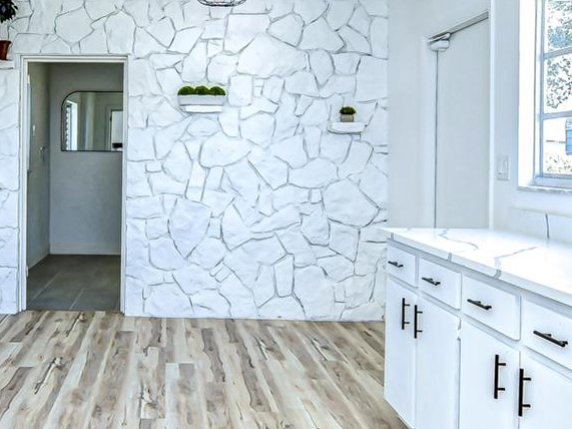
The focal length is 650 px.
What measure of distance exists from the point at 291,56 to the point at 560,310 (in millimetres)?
3416

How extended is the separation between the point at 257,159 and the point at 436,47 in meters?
1.53

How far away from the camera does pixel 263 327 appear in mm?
5011

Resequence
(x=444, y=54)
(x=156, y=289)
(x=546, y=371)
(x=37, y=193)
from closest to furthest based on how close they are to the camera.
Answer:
(x=546, y=371)
(x=444, y=54)
(x=156, y=289)
(x=37, y=193)

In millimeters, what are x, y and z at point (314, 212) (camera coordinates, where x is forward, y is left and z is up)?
(5201, -162, 38)

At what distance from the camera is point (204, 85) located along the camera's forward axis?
4841 millimetres

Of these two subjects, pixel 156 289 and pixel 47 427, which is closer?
pixel 47 427

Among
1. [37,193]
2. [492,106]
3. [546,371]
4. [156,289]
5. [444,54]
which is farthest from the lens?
[37,193]

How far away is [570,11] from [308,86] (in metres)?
2.28

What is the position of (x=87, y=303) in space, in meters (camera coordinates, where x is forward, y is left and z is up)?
(5.34, 1.67, -0.72)

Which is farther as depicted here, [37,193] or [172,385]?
[37,193]

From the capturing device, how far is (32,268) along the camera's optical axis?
6.57 metres

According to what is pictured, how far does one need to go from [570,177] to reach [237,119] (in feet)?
8.35

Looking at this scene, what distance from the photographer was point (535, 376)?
213 centimetres

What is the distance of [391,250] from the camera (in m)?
3.24

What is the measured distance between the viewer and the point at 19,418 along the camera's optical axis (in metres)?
3.02

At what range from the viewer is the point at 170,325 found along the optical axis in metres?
4.88

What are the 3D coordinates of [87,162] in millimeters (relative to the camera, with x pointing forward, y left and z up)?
(7490, 2393, 620)

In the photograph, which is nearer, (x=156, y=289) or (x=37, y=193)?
(x=156, y=289)

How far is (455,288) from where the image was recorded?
8.67 ft

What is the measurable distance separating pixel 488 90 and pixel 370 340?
1971mm

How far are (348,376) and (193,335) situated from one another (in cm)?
116

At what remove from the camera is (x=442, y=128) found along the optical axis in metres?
4.30
